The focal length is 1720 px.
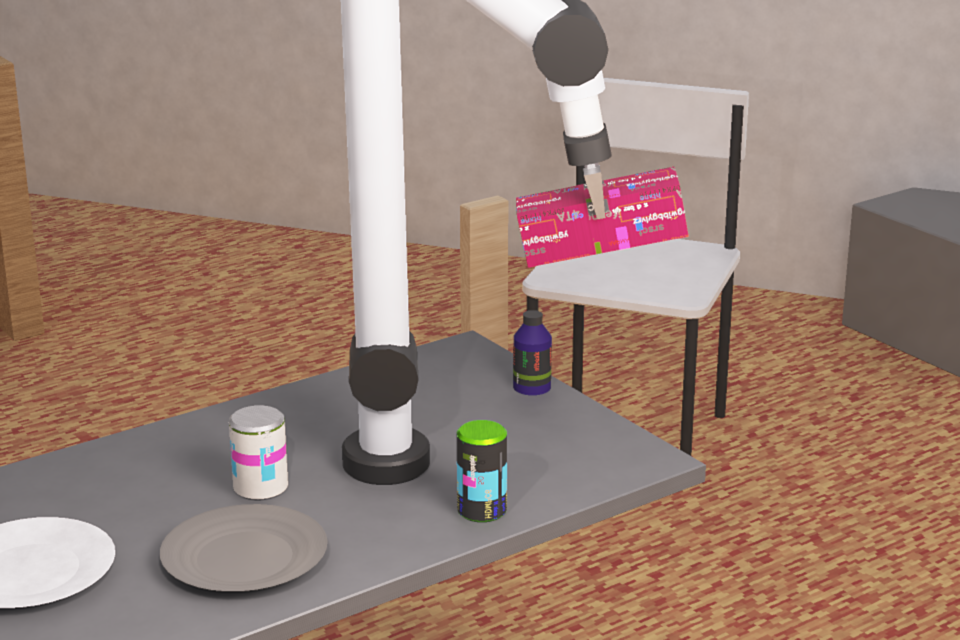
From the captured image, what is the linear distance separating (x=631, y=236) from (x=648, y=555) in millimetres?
1638

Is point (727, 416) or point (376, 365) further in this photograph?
point (727, 416)

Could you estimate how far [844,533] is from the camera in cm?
383.6

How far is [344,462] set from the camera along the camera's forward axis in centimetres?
237.6

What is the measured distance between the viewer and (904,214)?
4.660m

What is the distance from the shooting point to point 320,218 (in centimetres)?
557.8

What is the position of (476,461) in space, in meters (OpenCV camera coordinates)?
(-0.005, 0.183, 2.219)

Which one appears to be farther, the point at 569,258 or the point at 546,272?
the point at 546,272

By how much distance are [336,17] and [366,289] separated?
3162 mm

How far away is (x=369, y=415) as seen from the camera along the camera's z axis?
2.340m

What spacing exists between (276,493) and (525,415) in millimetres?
421

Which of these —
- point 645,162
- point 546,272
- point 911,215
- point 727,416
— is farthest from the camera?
point 645,162

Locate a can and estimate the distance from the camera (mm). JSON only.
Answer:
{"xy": [258, 452], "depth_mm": 2282}

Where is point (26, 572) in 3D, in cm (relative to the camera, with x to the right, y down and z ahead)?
(-56.6, 31.5, 214.3)

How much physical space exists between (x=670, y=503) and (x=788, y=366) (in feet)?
2.747

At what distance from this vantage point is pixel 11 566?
2.156 meters

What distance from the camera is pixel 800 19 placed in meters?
4.792

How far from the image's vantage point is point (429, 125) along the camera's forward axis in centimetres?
531.4
